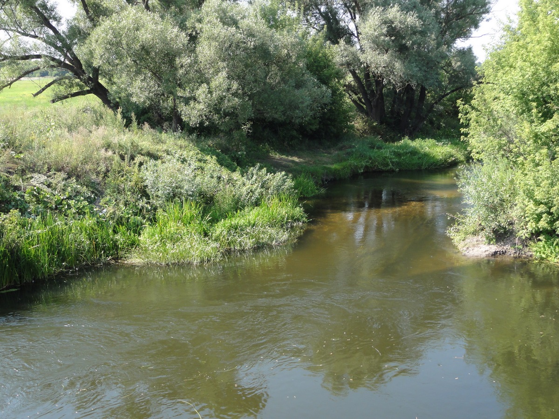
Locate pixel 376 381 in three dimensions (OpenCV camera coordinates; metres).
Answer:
(1.37, 2.44, 6.39)

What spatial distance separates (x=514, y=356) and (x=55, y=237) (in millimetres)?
9568

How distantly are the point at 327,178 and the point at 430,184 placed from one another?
4.92m

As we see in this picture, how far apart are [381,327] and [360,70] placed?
25328 mm

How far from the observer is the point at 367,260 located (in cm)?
1134

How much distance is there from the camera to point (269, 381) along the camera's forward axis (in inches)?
252

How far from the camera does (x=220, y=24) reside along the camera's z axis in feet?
59.1

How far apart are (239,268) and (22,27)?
16.7m

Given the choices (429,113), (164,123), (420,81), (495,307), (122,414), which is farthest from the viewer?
(429,113)

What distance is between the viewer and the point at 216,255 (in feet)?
37.9

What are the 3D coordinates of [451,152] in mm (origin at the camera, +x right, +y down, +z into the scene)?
(10775, -3611, 28234)

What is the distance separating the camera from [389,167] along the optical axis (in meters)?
26.0

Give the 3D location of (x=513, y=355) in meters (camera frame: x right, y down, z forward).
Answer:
(3.60, 2.25, 6.93)

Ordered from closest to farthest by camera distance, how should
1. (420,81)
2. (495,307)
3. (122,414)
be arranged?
(122,414), (495,307), (420,81)

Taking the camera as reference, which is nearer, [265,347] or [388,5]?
[265,347]

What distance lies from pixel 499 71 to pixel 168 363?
11696 millimetres

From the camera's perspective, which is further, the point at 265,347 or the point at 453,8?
the point at 453,8

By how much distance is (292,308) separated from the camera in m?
8.49

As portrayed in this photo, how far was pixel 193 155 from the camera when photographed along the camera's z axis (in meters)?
15.8

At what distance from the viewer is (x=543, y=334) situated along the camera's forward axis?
7500mm

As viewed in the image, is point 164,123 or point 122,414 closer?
point 122,414

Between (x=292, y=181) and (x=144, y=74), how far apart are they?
758 cm

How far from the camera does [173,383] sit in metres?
6.31
